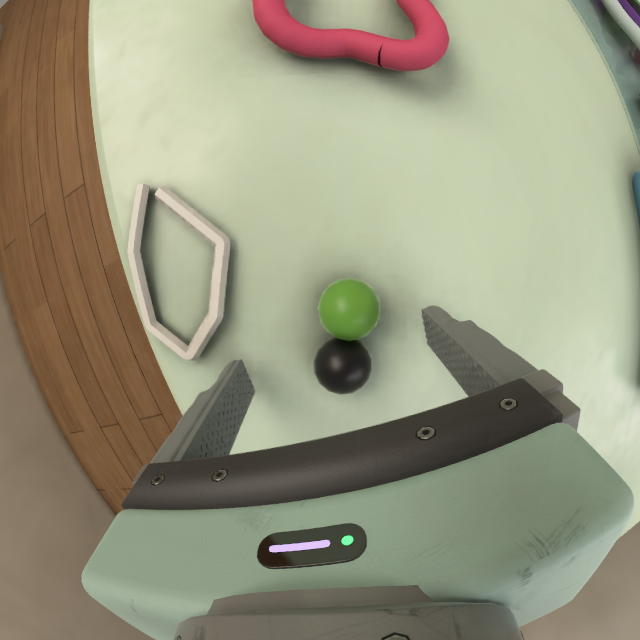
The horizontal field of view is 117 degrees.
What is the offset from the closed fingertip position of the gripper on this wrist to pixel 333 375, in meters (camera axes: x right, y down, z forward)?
(-0.001, 0.011, -0.015)

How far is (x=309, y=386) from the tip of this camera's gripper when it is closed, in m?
0.038

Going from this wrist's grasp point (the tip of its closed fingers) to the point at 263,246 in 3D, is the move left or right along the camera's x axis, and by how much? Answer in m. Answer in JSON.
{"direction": "left", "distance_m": 0.044}

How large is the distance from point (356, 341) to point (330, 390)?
0.032 metres

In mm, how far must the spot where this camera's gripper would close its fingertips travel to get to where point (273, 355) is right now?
44

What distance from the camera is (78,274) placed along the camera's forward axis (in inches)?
35.41

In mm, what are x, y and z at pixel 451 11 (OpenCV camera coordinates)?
(104, -243, 144)

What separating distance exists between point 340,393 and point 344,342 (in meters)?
0.030

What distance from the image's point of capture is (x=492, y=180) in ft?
0.580

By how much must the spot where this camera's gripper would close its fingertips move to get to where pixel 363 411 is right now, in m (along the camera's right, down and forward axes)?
(0.022, 0.045, 0.028)

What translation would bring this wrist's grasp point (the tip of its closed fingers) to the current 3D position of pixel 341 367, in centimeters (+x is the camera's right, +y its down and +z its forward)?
(0.3, 0.6, -1.6)

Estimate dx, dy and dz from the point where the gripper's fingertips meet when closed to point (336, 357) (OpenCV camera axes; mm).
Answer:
(0, 1, -14)

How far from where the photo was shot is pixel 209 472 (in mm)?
70

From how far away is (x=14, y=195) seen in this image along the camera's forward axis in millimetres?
815

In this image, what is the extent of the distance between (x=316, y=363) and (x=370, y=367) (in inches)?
1.23

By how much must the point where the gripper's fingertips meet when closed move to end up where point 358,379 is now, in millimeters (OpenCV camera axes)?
(13, 14, -13)

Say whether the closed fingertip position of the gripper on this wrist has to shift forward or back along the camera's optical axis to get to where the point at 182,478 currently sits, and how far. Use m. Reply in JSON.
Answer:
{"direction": "back", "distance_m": 0.115}

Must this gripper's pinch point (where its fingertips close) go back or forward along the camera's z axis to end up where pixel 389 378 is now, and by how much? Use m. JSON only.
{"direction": "forward", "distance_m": 0.022}

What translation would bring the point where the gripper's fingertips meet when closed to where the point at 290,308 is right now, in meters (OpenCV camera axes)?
(-0.027, -0.027, 0.012)

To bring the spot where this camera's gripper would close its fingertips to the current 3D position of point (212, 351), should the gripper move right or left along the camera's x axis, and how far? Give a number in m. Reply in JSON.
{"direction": "left", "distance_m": 0.082}
